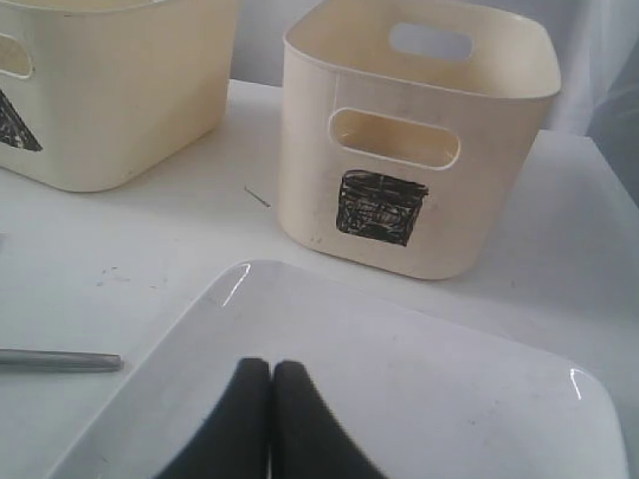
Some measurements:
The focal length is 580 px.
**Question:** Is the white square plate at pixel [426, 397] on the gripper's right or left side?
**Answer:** Right

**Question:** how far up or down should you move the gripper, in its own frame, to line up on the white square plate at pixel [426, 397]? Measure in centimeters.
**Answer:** 12.7 cm down

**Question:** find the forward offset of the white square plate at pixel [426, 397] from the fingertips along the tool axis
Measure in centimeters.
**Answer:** About 17.9 cm

